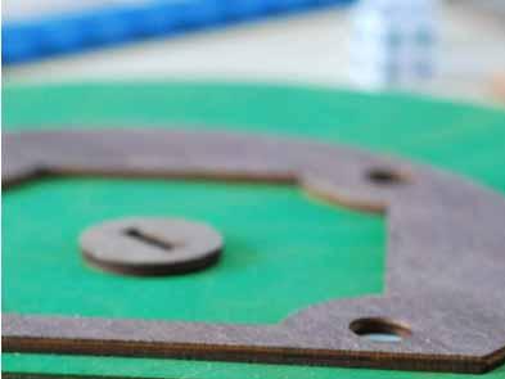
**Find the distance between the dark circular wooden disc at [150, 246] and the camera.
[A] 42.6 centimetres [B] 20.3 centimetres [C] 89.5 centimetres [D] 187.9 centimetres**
A

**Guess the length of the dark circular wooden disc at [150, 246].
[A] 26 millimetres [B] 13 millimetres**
A

